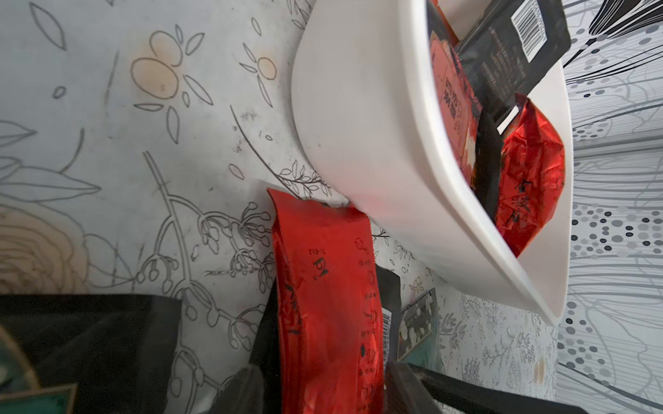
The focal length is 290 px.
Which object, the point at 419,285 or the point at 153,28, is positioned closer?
the point at 153,28

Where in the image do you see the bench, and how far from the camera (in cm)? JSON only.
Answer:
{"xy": [81, 88], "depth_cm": 7.3}

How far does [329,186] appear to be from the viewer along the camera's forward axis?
0.136 metres

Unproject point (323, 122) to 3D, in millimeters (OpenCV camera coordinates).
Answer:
(-3, -27, 101)

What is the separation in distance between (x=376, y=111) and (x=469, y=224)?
4.3 cm

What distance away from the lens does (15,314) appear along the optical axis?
60mm

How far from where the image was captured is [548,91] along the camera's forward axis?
0.225m

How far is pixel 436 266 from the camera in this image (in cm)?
17.7

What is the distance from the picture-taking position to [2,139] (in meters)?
0.062

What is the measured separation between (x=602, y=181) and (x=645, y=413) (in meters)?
0.421

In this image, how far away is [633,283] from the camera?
589 millimetres

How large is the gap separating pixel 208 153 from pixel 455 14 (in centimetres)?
18.4

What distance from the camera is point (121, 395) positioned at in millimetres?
73

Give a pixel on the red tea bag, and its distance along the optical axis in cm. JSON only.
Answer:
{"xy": [326, 301], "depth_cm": 10.3}

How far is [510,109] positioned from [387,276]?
0.141m

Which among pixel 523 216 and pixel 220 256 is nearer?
pixel 220 256

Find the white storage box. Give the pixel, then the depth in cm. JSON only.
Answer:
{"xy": [348, 110], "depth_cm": 9.0}

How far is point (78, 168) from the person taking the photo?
0.071m

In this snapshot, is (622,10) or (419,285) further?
(622,10)

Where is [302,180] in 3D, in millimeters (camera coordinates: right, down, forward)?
(-13, -11, 126)
